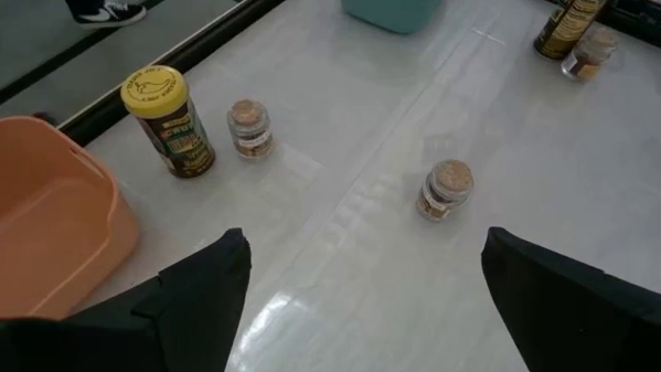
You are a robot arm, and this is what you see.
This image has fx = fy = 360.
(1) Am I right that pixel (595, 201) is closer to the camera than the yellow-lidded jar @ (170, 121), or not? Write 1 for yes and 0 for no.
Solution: 0
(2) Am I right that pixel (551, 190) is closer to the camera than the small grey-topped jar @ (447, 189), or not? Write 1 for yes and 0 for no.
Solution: 0
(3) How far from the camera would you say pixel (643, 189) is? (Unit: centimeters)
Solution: 38.8 cm
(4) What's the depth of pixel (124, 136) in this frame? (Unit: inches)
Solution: 15.5 in
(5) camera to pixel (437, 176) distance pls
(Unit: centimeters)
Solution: 32.0 cm
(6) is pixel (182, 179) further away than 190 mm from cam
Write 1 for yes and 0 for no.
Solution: 1
